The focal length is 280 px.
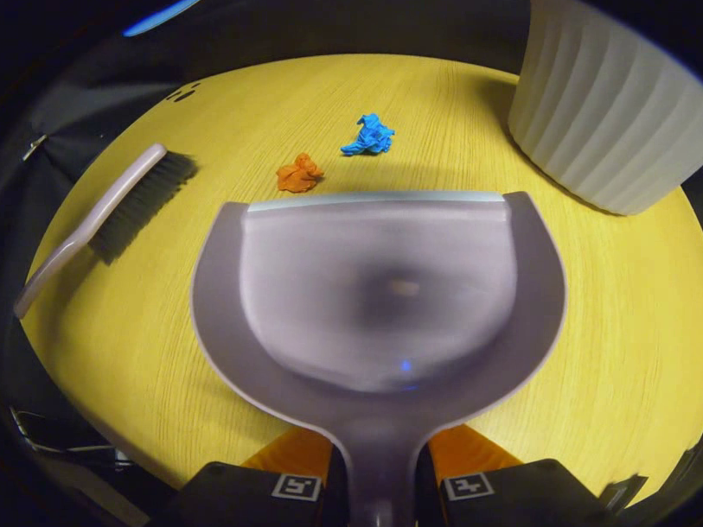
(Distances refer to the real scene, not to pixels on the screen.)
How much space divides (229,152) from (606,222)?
366mm

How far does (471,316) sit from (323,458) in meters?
0.115

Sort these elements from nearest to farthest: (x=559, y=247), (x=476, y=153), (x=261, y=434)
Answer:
1. (x=261, y=434)
2. (x=559, y=247)
3. (x=476, y=153)

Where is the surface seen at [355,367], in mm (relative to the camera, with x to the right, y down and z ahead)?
(2, 65, 143)

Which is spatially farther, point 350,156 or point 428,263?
point 350,156

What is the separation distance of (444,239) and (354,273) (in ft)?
0.193

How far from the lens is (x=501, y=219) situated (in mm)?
157

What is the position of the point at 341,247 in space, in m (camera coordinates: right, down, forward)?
(-0.006, -0.011, 0.168)

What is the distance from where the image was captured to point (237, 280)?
0.167 meters

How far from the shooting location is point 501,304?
0.143 meters

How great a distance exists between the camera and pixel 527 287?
0.135m

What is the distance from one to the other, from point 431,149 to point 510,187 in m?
0.077

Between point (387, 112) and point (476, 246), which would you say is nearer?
point (476, 246)

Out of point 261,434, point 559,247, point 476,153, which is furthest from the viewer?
point 476,153

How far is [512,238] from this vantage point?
0.501 feet

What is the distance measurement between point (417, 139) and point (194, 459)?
0.338 m

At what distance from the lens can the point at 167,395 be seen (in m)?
0.142

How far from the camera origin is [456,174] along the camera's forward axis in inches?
7.90

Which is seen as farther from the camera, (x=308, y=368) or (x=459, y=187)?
(x=459, y=187)

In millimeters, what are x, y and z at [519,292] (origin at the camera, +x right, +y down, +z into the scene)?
(98, 18, 140)

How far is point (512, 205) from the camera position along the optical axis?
0.154 metres

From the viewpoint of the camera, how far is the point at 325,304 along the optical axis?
15.9 centimetres

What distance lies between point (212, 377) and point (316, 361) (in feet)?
0.239
